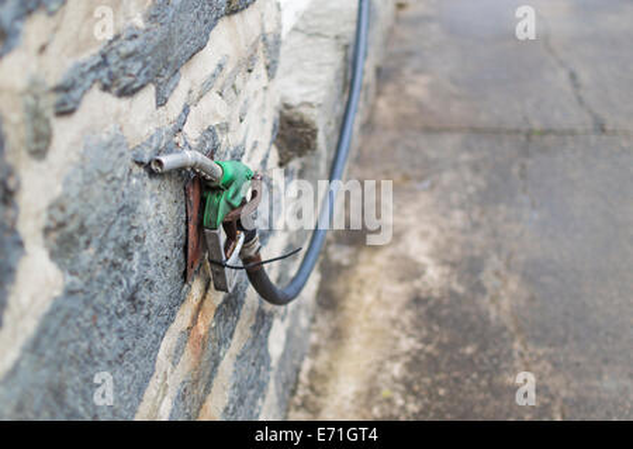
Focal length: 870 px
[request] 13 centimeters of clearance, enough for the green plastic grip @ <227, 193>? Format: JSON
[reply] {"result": true}
